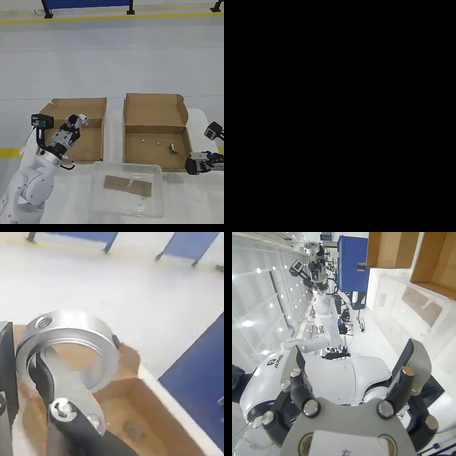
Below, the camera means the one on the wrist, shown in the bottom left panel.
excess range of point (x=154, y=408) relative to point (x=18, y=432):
8in
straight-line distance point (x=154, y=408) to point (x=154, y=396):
1in
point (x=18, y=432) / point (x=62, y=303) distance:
80in
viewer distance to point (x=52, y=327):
5in
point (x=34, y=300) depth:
87in
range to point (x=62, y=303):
94in
